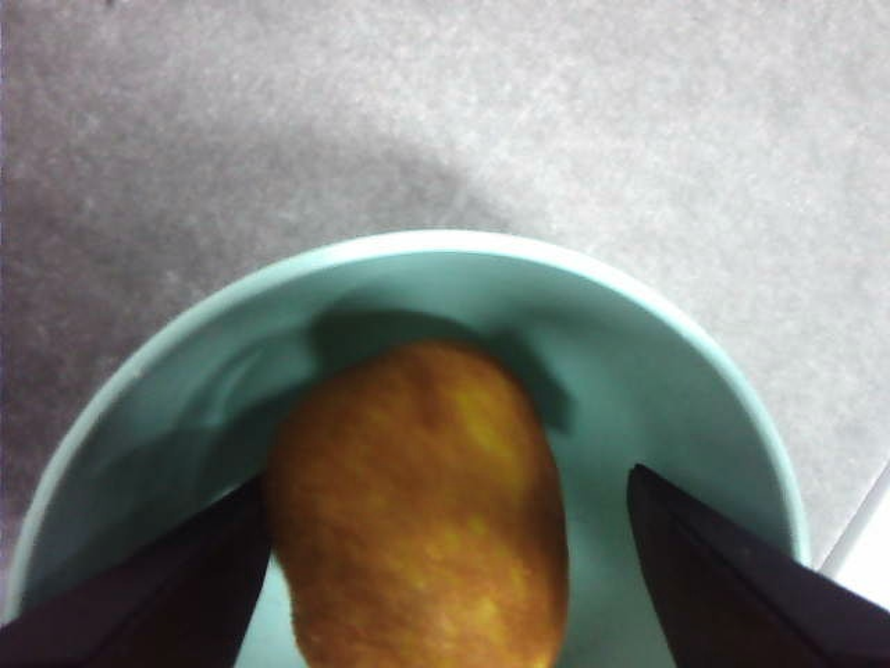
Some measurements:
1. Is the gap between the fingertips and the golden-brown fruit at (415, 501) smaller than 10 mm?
no
